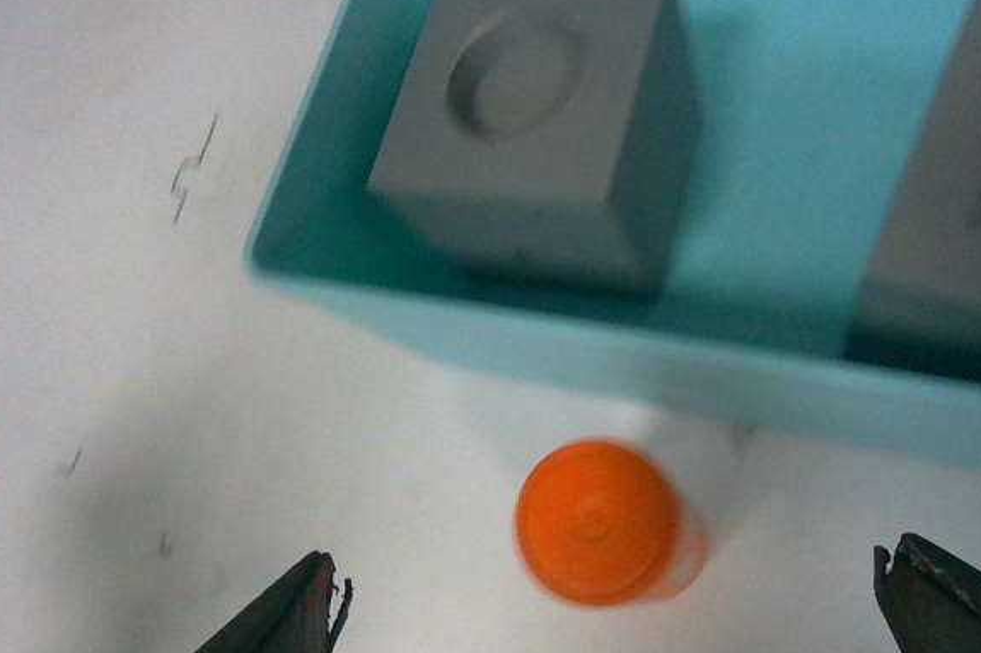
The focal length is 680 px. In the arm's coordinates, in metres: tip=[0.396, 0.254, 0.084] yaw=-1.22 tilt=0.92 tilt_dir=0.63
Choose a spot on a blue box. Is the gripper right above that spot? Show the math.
Blue box: at (819, 77)
Where the gripper would land: (697, 613)
Offset right in the picture ≈ 0.067 m
Offset up in the picture ≈ 0.212 m
Picture right, in the arm's axes = (cos(yaw), sin(yaw)) = (cos(-1.22), sin(-1.22)) = (0.344, -0.939)
Picture up, in the arm's axes = (-sin(yaw), cos(yaw)) = (0.939, 0.344)
Move = offset right × picture right + offset up × picture up = 0.067 × (0.344, -0.939) + 0.212 × (0.939, 0.344) = (0.222, 0.010) m
Goal = tip + move = (0.396, 0.254) + (0.222, 0.010) = (0.618, 0.264) m
Length of the move = √(0.222² + 0.010²) = 0.222 m
Lined up (within 0.02 m)? 0.222 ≥ 0.02, so no
